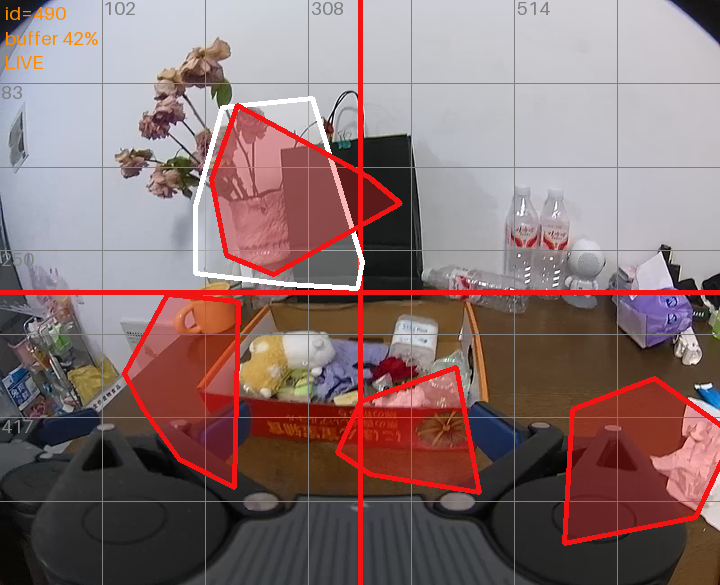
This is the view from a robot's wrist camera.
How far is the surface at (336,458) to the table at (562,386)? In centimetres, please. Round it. Approximately 31cm
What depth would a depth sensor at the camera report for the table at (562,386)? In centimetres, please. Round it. Approximately 40cm
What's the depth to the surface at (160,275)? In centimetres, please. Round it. Approximately 97cm
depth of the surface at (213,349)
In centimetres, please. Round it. Approximately 59cm
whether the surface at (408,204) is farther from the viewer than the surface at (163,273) Nope
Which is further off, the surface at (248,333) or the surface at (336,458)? The surface at (248,333)
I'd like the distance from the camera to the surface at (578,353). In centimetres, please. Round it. Approximately 45cm
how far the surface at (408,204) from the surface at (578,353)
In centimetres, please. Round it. Approximately 38cm
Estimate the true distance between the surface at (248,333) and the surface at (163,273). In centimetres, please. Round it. Approximately 70cm
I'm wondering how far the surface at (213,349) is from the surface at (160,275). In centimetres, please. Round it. Approximately 59cm
